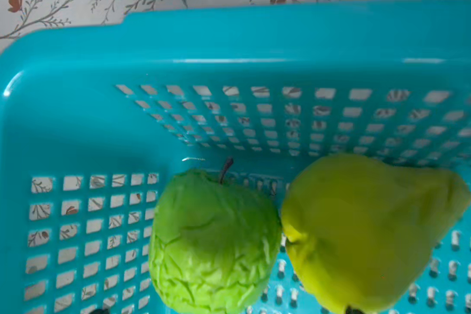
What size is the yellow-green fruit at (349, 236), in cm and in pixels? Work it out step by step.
Real span ≈ 6.5 cm
Edges: (310, 292), (399, 167)
Span in pixels = √((399 − 310)² + (292 − 167)²) = 153 px
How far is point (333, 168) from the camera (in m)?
0.125
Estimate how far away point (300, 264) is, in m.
0.128
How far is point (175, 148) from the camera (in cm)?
18.4
